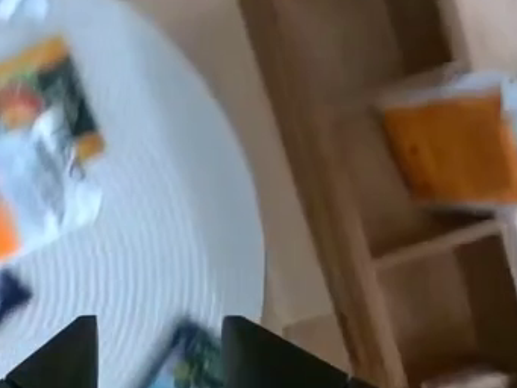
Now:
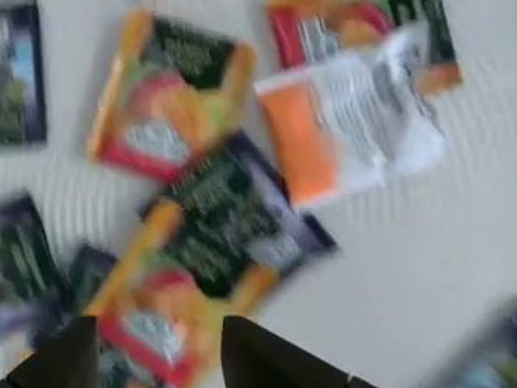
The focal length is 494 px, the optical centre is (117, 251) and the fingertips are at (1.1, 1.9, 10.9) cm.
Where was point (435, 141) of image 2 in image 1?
[92, 197]
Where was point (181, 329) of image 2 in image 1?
out of view
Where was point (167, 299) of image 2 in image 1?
out of view
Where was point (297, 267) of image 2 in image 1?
[2, 316]
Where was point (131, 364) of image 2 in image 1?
out of view
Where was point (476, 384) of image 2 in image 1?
[162, 387]
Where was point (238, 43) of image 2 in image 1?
out of view
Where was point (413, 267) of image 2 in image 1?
[94, 303]
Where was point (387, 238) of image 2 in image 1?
[69, 282]
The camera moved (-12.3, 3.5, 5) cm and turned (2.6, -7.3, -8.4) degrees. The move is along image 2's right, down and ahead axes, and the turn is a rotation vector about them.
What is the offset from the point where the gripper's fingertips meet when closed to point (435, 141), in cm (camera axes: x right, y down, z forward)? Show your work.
Match in image 1: (92, 197)
Lens distortion: small
Corrected for the turn = (92, 197) rotated by (-2.6, 7.3, 8.4) degrees = (161, 221)
Shift in x = 161 - 435 = -274 px
Pixels from centre = 161 - 117 = 44 px
Depth = (focal length * move right - pixels from centre * move ahead) / shift = (494 * (-12.3) - 44 * 5) / (-274) = (-6076.2 - 220) / (-274) = -6296.2 / (-274) = 23.0 cm
Right of the camera: about 15.0 cm
Down from the camera: about -5.2 cm
From the fingertips = (right, down, depth) - fingertips = (15.0, -5.2, 23.0) - (1.1, 1.9, 10.9) = (13.9, -7.1, 12.1) cm
Between the fingers? no
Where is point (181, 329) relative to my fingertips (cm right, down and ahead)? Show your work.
Match in image 1: out of view, so can't triangulate
Estimated depth: about 24.1 cm
Right of the camera = (x - centre x) * depth / focal length = (181 - 117) * 24.1 / 494 = 3.1 cm
Down from the camera = (y - centre y) * depth / focal length = (329 - 251) * 24.1 / 494 = 3.8 cm
From the fingertips = (right, down, depth) - fingertips = (3.1, 3.8, 24.1) - (1.1, 1.9, 10.9) = (2.0, 1.9, 13.2) cm
Between the fingers? no
